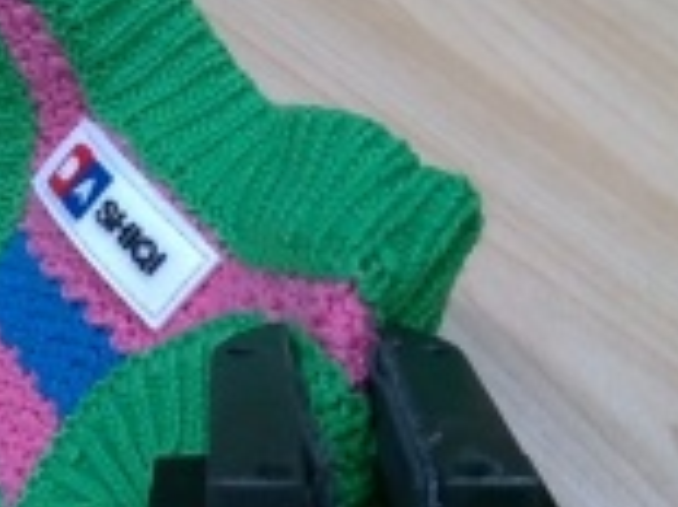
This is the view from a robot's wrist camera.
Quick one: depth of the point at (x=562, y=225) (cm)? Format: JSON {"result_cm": 19.9}
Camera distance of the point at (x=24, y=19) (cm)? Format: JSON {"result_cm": 14.5}
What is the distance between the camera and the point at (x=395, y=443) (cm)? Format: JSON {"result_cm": 8.3}
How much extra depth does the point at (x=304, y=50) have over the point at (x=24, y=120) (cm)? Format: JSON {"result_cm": 7.5}
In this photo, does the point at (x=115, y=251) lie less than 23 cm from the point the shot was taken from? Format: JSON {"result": true}
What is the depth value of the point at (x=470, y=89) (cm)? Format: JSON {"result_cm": 22.2}
